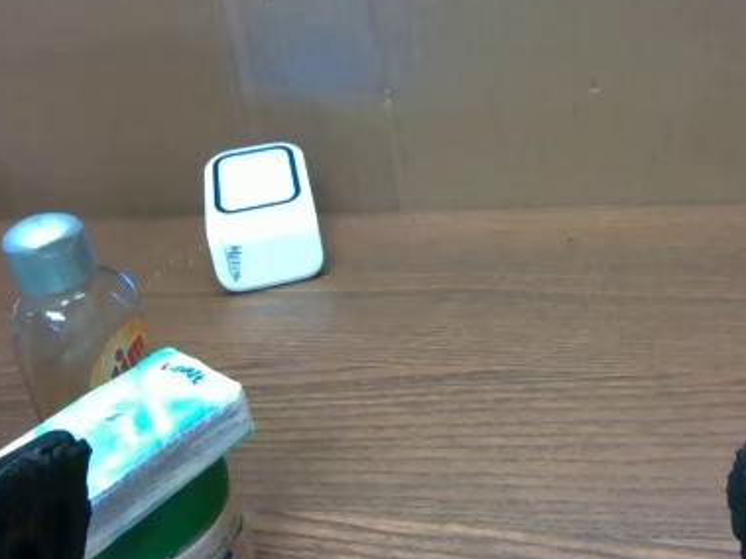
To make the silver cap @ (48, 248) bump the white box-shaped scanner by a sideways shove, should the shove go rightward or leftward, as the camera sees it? rightward
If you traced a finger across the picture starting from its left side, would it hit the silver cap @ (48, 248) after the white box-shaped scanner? no
